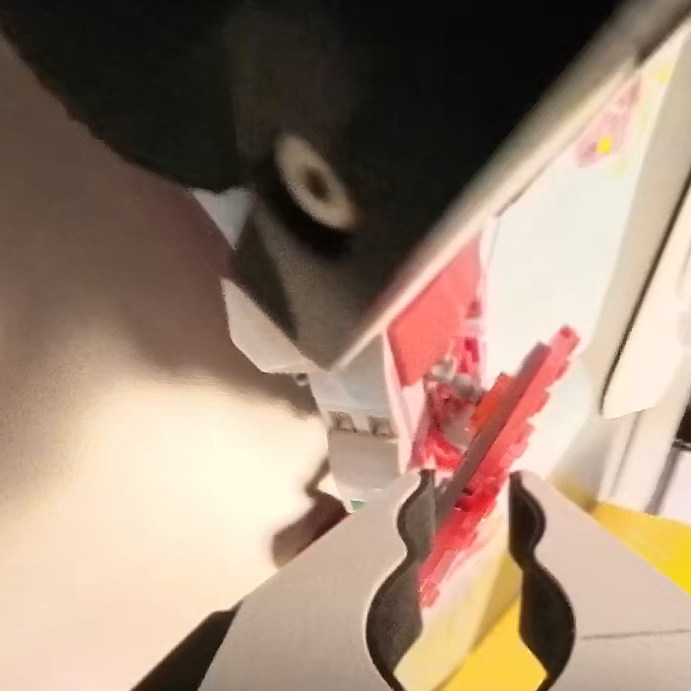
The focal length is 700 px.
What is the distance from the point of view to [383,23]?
1.84 inches

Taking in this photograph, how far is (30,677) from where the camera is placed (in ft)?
0.46

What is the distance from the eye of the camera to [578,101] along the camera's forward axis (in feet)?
0.14

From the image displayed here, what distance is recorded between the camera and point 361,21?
48 mm

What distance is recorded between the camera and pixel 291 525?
0.627 ft

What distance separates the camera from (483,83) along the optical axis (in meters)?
0.04

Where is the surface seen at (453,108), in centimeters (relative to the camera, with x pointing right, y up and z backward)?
(0.7, 1.3, -4.4)

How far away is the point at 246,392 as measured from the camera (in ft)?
0.53

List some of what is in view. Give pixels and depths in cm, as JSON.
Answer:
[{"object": "plate", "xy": [479, 483], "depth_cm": 14.5}]

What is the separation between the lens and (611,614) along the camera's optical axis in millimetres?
84
